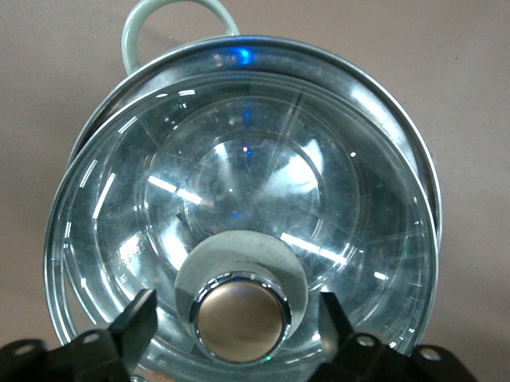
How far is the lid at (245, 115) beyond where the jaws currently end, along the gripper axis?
Looks like 7.1 cm.
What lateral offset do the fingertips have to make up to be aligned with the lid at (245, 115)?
Around 0.1 cm to the right.
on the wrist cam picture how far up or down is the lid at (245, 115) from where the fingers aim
You need 11.4 cm up.
